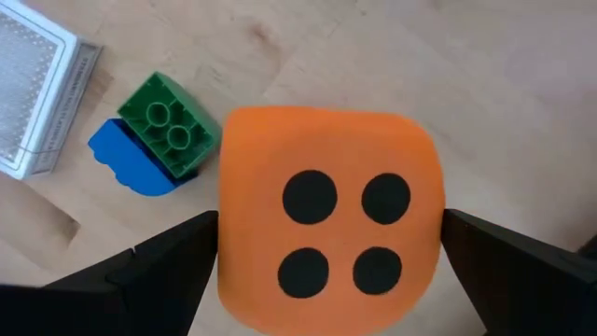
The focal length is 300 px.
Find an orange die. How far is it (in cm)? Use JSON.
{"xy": [328, 229], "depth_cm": 8.6}
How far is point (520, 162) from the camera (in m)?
0.16
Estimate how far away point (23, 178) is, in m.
0.17
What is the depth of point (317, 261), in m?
0.09
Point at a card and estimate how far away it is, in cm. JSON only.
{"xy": [33, 93], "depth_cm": 16.0}
